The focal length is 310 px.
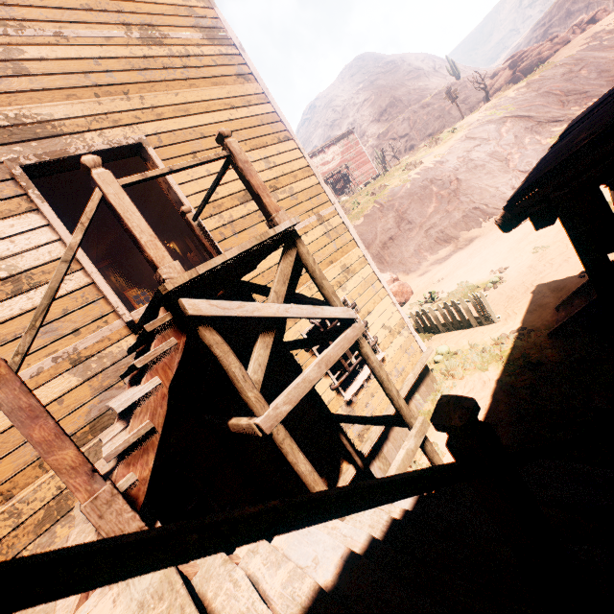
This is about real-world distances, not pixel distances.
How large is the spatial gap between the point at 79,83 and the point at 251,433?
5378mm

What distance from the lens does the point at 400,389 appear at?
652 centimetres

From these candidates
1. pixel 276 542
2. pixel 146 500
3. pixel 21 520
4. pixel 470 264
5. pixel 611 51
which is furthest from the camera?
pixel 611 51

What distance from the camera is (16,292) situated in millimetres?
3459

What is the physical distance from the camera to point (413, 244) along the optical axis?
20.2 meters

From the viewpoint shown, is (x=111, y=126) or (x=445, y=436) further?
(x=445, y=436)

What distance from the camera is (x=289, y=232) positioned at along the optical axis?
3.38 metres

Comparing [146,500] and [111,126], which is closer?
[146,500]

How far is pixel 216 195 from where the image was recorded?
5203mm

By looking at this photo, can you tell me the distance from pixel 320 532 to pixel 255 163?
581 centimetres

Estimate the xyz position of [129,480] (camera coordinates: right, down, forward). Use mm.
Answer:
(-1239, 1205, 2137)

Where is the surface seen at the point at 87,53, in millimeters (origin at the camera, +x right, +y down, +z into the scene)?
(-3261, -3774, 4566)

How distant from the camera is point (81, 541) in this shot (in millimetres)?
2129

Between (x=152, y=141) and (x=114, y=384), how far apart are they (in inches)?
145

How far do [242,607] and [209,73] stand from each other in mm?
7386

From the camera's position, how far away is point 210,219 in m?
5.05

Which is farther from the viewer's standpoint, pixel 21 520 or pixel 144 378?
pixel 21 520

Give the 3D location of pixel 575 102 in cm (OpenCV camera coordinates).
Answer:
(1821, -1391, 2084)

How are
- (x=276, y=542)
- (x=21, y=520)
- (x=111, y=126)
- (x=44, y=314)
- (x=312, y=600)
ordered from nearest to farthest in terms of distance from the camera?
1. (x=312, y=600)
2. (x=44, y=314)
3. (x=276, y=542)
4. (x=21, y=520)
5. (x=111, y=126)

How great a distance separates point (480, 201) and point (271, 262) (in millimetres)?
19302

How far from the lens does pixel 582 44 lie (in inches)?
1156

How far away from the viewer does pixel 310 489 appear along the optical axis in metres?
2.79

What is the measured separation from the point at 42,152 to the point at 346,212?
22780mm
